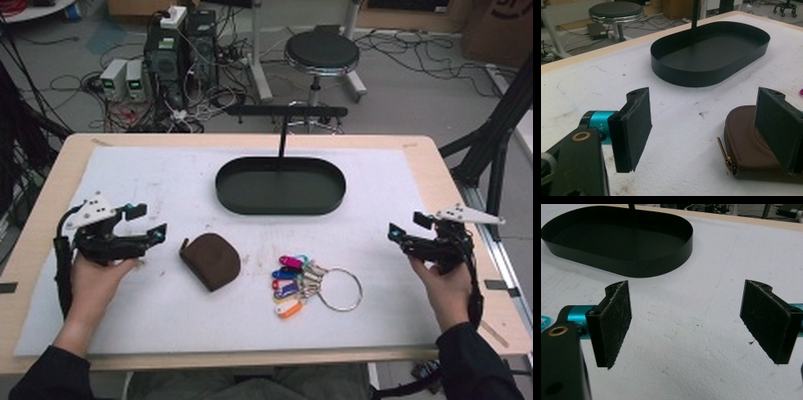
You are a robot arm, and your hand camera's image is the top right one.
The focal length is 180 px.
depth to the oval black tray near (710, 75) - 273 mm.
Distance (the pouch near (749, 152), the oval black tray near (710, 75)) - 141 mm.
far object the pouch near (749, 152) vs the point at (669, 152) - The point at (669, 152).
